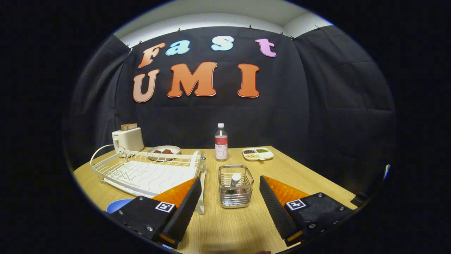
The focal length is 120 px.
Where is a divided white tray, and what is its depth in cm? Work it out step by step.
Position in the image: (258, 153)
Edge pixels: (242, 154), (273, 154)
Span in pixels = 273 - 242 = 31 px
Actual span ≈ 15.0 cm
Distance from the camera = focal length × actual span / span in pixels = 120 × 15.0 / 31 = 58.1 cm
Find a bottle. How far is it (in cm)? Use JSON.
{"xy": [221, 141], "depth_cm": 47.9}
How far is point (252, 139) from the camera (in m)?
0.771
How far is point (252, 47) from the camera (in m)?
0.653
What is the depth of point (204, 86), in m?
0.699
